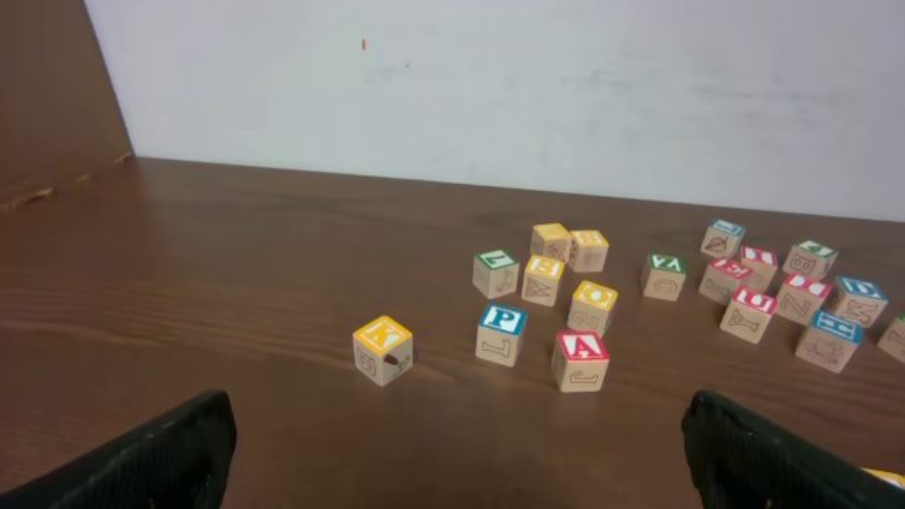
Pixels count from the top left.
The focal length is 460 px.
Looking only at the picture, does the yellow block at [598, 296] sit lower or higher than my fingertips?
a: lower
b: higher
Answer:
b: higher
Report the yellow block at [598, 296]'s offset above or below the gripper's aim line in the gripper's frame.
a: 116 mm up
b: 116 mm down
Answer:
b: 116 mm down
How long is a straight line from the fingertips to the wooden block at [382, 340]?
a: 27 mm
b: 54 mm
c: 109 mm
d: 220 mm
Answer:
d: 220 mm
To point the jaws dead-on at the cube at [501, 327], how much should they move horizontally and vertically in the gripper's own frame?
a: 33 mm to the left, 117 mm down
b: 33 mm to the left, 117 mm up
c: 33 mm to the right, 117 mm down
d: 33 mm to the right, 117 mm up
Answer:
c: 33 mm to the right, 117 mm down
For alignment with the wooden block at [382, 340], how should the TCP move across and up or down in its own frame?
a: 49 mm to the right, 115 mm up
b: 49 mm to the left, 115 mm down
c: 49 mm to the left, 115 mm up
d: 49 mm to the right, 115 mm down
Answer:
b: 49 mm to the left, 115 mm down
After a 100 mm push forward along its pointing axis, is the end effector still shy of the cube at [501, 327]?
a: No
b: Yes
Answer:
b: Yes
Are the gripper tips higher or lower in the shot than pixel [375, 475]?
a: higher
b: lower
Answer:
a: higher
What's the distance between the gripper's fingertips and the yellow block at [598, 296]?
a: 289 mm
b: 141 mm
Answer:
a: 289 mm
